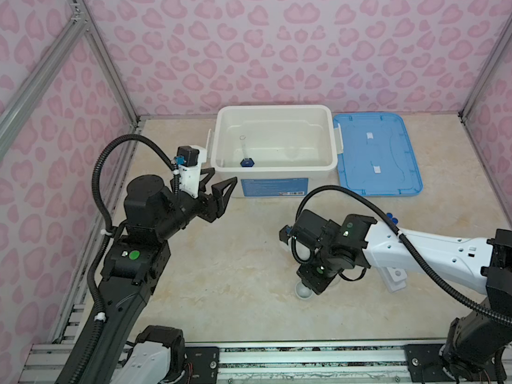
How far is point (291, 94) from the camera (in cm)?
120.2
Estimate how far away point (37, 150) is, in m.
0.805
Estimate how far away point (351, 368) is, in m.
0.753
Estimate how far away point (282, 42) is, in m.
1.053
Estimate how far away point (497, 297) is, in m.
0.430
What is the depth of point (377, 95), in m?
1.211
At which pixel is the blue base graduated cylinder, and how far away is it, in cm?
(246, 162), 108.9 cm
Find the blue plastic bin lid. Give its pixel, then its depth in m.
(377, 158), 1.106 m
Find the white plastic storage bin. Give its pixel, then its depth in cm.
(276, 151), 112.5 cm
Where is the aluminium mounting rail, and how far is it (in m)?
(271, 370), 0.749 m
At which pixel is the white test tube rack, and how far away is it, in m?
(395, 277), 0.826 m
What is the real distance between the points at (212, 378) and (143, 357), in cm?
20.4
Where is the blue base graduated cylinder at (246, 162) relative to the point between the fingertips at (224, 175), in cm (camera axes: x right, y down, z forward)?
1.0, -0.9, 35.7
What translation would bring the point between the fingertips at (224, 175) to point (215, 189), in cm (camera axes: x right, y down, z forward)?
-0.3, 2.0, -8.6
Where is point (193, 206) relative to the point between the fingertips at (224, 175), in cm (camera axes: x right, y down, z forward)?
-4.2, 4.9, -9.6
